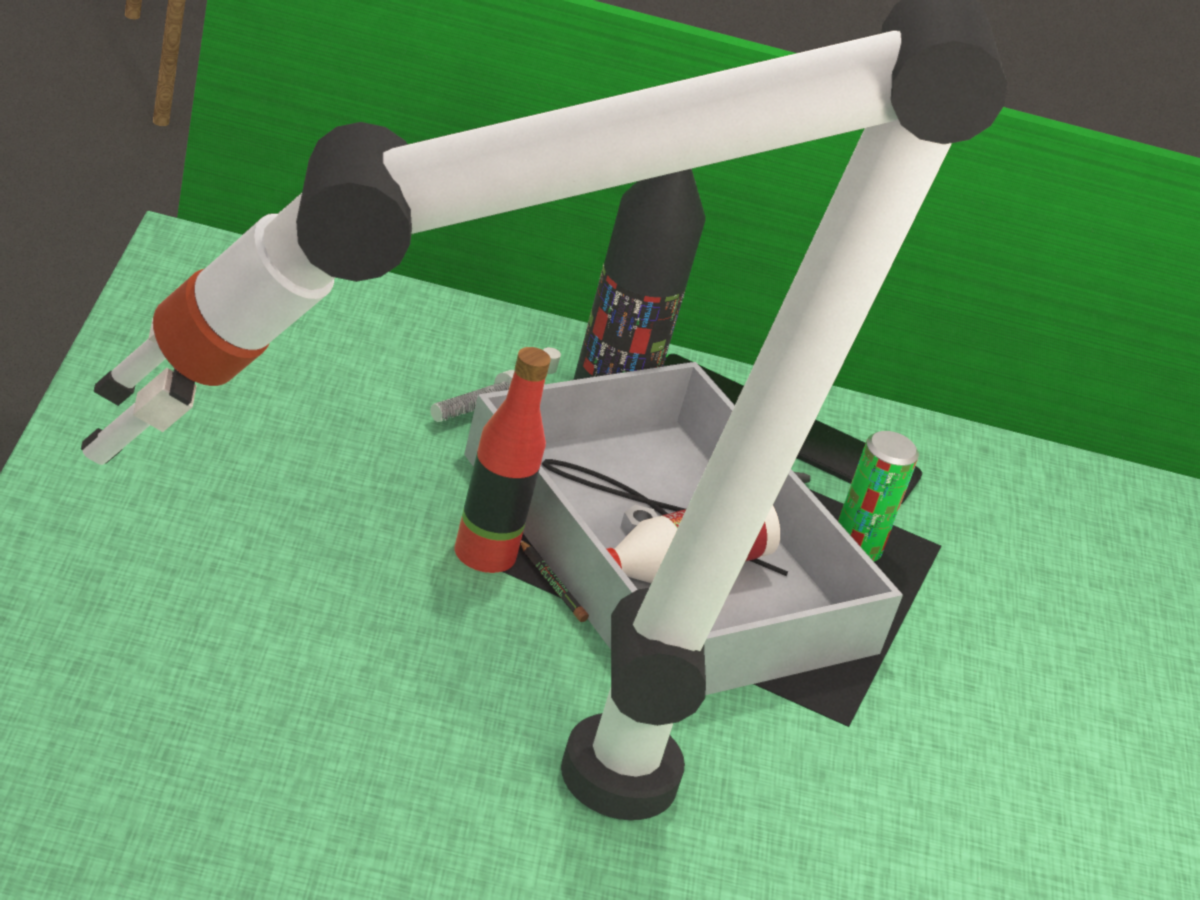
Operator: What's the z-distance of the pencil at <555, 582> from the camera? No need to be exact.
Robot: Roughly 2.3 m.
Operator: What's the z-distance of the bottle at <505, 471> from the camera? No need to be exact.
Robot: Roughly 2.2 m.
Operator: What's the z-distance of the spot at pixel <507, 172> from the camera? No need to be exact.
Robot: Roughly 1.6 m.
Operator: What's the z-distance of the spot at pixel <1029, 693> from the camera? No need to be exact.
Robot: Roughly 2.3 m.
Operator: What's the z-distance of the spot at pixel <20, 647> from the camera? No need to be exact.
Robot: Roughly 2.0 m.
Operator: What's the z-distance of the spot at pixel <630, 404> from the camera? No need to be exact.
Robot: Roughly 2.5 m.
